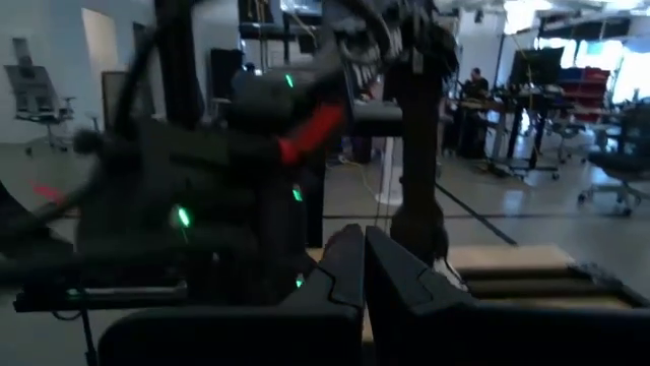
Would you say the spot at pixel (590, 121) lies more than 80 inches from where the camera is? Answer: Yes
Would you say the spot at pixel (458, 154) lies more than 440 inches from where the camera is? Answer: No
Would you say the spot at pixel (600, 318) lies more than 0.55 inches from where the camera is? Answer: Yes
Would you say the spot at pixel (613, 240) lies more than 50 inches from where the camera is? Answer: Yes
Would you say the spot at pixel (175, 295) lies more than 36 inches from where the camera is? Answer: No
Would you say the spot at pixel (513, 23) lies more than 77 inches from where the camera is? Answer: Yes
